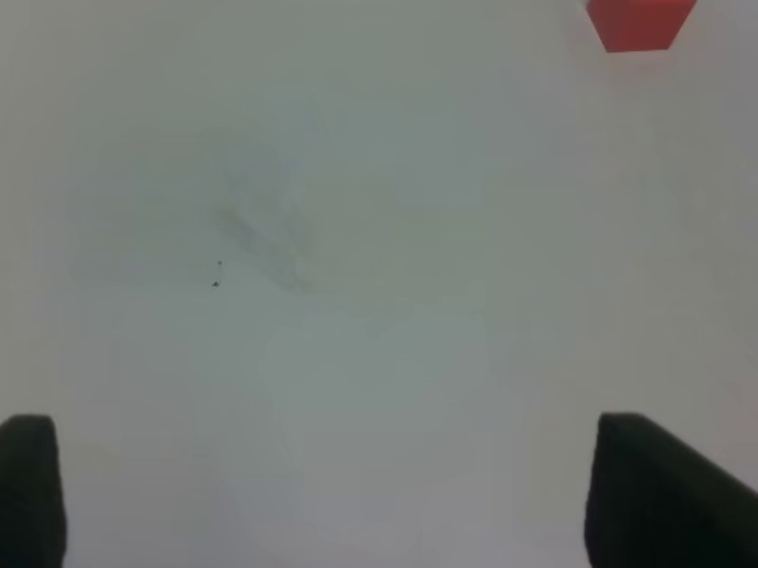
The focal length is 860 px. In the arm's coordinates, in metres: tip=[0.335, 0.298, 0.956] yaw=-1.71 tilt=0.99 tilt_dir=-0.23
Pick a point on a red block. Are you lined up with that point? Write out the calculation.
Red block: pixel (642, 2)
Spot straight below the gripper: below the picture
Offset right in the picture: about 0.206 m
Offset up in the picture: about 0.322 m
Picture right, in the arm's axes = (cos(yaw), sin(yaw)) = (cos(-1.71), sin(-1.71)) = (-0.139, -0.990)
Picture up, in the arm's axes = (-sin(yaw), cos(yaw)) = (0.990, -0.139)
Move = offset right * picture right + offset up * picture up = 0.206 * (-0.139, -0.990) + 0.322 * (0.990, -0.139) = (0.290, -0.249) m
Goal = tip + move = (0.335, 0.298) + (0.290, -0.249) = (0.625, 0.049) m
Distance to move = sqrt(0.290^2 + (-0.249)^2) = 0.382 m
Lined up (within 0.02 m)? 0.382 >= 0.02, so no
